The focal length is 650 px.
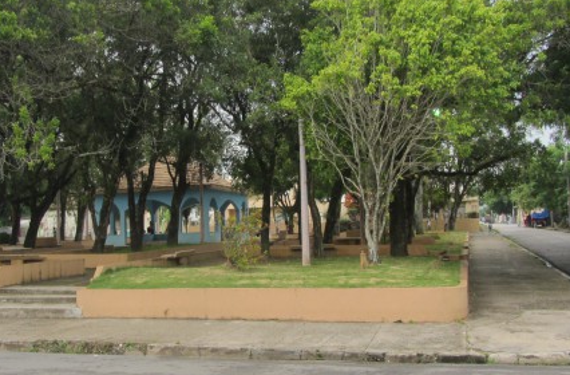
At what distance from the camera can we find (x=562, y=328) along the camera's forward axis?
411 inches

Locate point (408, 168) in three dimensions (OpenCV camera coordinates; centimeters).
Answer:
(308, -48, 1648)

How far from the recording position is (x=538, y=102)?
16705 millimetres

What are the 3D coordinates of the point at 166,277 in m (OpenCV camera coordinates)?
(-2.54, 1.93, 13.87)

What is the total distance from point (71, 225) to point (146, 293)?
63.9 m

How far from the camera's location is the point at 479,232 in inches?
2633

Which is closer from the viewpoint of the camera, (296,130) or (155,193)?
(296,130)

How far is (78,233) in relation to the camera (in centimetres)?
4131

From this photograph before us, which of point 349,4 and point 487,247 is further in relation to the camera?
point 487,247

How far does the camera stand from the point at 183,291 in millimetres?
12245

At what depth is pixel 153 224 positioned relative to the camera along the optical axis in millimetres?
42472

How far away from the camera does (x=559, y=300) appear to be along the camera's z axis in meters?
13.7

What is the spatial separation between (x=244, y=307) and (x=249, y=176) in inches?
636

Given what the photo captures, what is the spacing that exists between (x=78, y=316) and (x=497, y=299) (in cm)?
866

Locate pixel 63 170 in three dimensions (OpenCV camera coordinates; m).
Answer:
(-9.08, -0.69, 26.38)

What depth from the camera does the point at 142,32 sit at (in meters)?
16.5

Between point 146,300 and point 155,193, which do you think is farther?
point 155,193

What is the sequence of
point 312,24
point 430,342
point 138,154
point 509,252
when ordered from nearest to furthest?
point 430,342, point 312,24, point 138,154, point 509,252

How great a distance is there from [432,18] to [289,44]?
620 cm

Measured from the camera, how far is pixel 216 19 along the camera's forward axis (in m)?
16.8

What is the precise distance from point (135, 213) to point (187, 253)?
7.15 metres

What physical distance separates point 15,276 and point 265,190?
8.83 m

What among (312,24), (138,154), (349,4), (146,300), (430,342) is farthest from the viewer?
(138,154)
